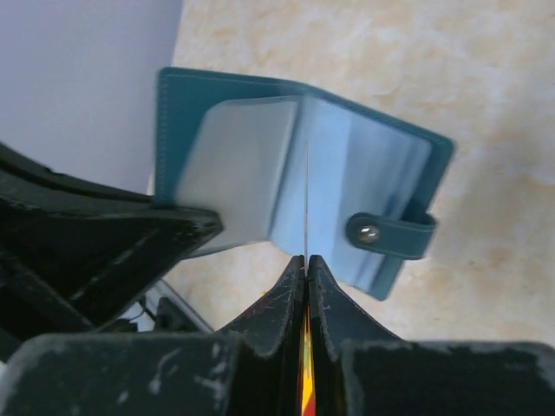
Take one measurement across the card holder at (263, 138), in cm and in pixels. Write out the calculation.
Actual span ~ 12.9 cm
Edge pixels: (156, 148), (425, 210)
Span in pixels = sqrt((425 - 156)**2 + (210 - 148)**2) = 276 px
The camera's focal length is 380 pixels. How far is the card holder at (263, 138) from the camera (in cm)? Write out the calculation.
Distance = focal length * actual span / span in pixels = 380 * 12.9 / 276 = 17.8 cm
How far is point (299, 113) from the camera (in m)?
0.196
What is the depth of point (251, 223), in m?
0.223
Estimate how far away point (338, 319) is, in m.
0.084
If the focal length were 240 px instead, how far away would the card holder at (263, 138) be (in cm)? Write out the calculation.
Distance = focal length * actual span / span in pixels = 240 * 12.9 / 276 = 11.2 cm
